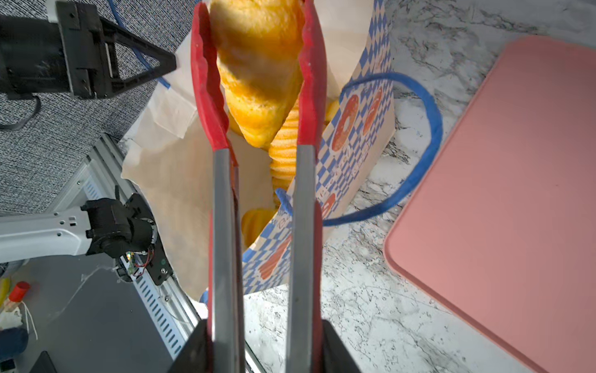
From the look of it, the surface at (x=369, y=201) is 18.1 inches from the camera.
From the camera's viewpoint, the farther of the surface at (x=347, y=266) and the surface at (x=350, y=18) is the surface at (x=347, y=266).
The depth at the surface at (x=48, y=177) is 24.8 inches.
The distance from the camera to the surface at (x=161, y=313) exceeds that to the surface at (x=305, y=156) by 16.5 inches.
The camera's distance to the surface at (x=142, y=274) comes out to 21.3 inches.
A straight line from the surface at (x=305, y=156) to the surface at (x=347, y=266) would be 15.1 inches long.
